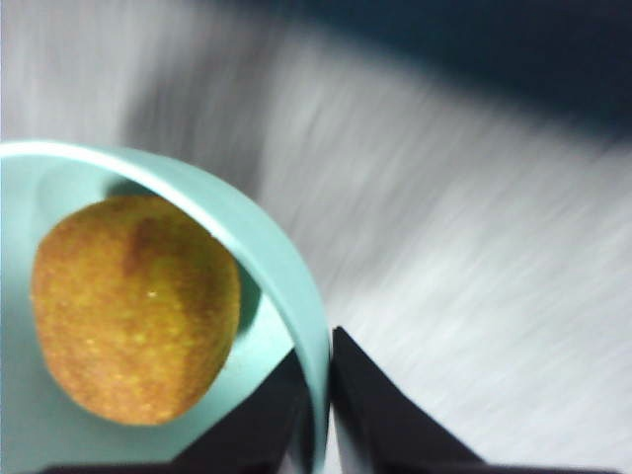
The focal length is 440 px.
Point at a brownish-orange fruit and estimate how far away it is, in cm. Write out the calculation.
Position in the image: (134, 286)
Opposite edges: (135, 196), (135, 424)
Size in pixels = 424 - 196 = 228 px
Physical size: about 6.0 cm
Depth = focal length * physical size / size in pixels = 440 * 6.0 / 228 = 11.6 cm
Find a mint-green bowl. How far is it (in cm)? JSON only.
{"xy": [51, 178], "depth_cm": 11.3}
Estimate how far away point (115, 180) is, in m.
0.12
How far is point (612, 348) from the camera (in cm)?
18.2
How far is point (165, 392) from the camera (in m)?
0.11
